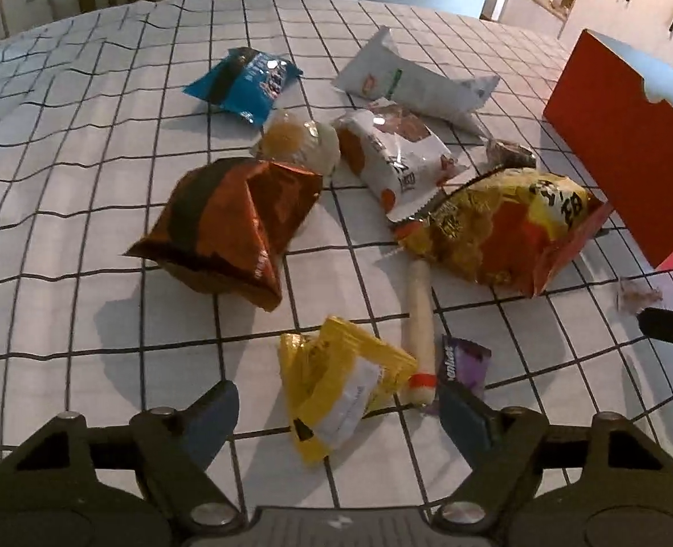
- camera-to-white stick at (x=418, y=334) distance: 20.9 cm.
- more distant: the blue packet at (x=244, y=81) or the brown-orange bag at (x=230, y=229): The blue packet.
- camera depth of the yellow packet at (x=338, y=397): 16.0 cm.
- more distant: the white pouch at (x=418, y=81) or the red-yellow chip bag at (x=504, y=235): The white pouch.
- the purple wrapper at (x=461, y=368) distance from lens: 20.1 cm.
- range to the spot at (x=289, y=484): 16.6 cm.
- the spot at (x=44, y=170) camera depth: 24.9 cm.
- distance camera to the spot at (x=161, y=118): 29.7 cm.
